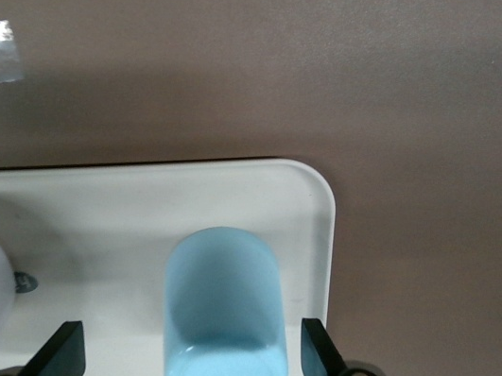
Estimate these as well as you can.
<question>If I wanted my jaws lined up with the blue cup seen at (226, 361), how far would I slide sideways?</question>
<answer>right by 1.4cm</answer>
